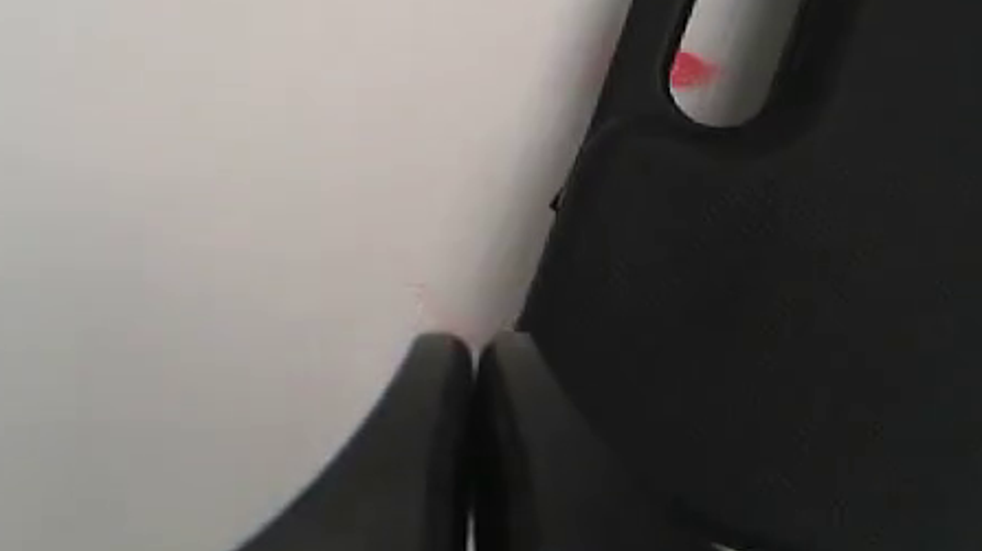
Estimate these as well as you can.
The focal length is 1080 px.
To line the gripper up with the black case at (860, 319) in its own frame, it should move 83 mm right and 35 mm down.
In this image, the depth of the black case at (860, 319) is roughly 226 mm.
